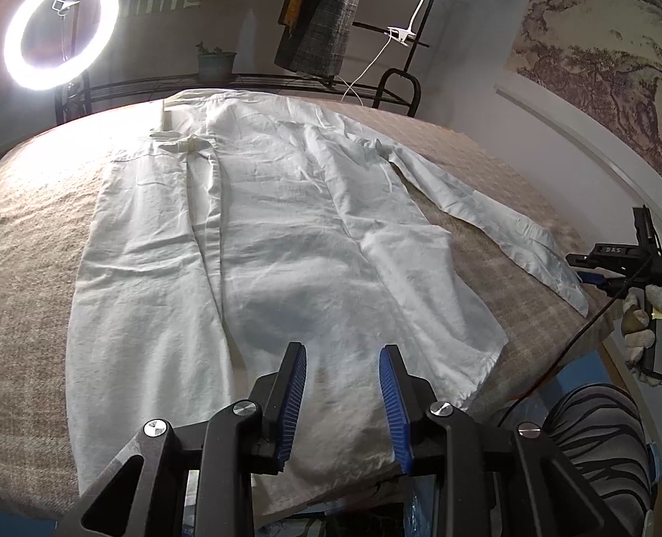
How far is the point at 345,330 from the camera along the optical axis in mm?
186

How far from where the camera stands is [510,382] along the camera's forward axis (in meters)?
0.19

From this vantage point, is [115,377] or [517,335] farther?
[517,335]

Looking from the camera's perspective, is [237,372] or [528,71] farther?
[528,71]

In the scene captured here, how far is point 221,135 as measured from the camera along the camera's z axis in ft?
1.11

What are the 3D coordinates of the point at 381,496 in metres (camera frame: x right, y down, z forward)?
(0.070, 0.322, 0.326)

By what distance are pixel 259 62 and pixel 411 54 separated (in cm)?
73.3

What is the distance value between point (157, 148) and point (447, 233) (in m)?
0.32

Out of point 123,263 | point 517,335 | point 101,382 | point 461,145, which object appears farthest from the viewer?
point 461,145

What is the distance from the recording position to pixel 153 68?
38.73 inches

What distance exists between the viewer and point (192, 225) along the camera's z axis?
213mm

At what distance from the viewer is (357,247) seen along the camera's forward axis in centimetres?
25.1

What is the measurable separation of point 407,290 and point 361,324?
0.05m

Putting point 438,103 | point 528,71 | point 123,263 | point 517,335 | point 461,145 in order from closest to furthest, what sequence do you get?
point 123,263 < point 517,335 < point 461,145 < point 528,71 < point 438,103

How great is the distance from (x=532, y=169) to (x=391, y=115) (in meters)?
0.76

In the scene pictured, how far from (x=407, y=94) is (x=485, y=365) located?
4.923 ft

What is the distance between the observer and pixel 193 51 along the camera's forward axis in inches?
39.90

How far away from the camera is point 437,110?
1.42 meters

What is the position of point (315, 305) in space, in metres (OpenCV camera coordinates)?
(-0.010, 0.024, 0.193)

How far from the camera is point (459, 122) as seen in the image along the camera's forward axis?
4.248 feet

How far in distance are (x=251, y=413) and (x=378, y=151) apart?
376 mm

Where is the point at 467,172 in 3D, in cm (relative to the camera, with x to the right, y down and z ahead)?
(24.0, -17.2, 46.9)

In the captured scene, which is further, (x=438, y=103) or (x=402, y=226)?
(x=438, y=103)
